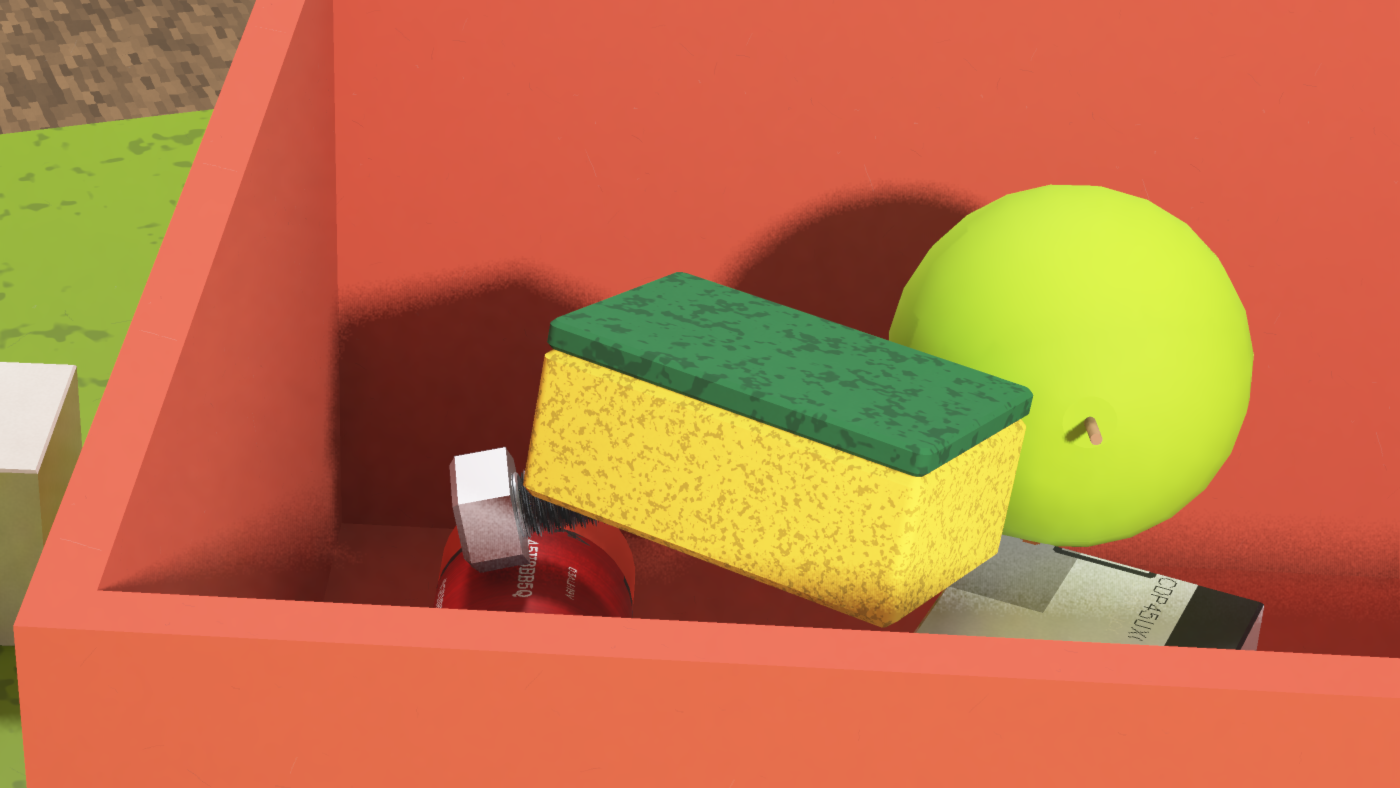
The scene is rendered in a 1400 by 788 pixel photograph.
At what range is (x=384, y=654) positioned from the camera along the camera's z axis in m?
0.457

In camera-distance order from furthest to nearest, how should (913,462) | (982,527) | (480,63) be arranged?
(480,63) > (982,527) > (913,462)

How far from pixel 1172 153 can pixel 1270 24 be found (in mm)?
40

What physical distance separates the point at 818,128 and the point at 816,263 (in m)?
0.037

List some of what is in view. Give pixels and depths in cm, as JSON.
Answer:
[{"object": "sponge", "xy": [776, 444], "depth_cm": 58.6}]

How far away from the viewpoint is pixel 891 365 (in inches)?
24.25

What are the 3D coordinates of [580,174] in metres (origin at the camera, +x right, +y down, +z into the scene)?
(-0.029, -0.054, 0.737)

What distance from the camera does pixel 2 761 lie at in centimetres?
70.2

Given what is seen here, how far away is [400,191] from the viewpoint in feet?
2.431

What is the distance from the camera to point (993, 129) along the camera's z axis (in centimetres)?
72.9

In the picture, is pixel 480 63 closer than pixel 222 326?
No

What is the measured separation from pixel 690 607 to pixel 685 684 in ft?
1.003

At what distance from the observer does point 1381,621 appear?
0.773m

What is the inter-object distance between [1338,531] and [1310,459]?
0.078 ft

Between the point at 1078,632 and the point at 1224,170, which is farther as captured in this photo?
the point at 1224,170

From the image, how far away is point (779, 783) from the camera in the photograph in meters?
0.468

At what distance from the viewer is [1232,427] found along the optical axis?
638 millimetres

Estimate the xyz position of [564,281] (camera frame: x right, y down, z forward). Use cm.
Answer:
(-3.4, -2.8, 75.3)
